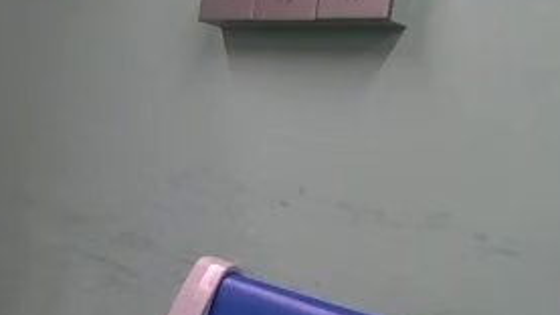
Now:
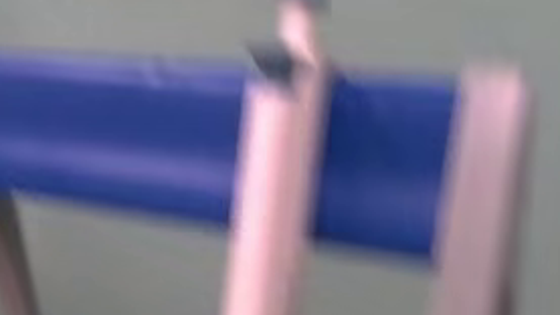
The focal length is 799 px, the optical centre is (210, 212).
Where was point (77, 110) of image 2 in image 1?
out of view
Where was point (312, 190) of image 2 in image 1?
out of view
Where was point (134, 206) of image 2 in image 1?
out of view
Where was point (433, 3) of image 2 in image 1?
out of view
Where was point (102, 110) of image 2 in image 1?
out of view
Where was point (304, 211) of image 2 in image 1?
out of view
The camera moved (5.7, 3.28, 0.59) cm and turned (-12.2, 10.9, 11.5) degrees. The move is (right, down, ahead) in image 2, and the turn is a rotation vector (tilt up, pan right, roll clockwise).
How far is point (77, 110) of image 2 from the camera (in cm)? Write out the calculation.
Match in image 1: out of view, so can't triangulate
Depth ≈ 37.0 cm
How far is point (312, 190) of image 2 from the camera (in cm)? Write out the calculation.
Match in image 1: out of view, so can't triangulate
Depth ≈ 30.7 cm
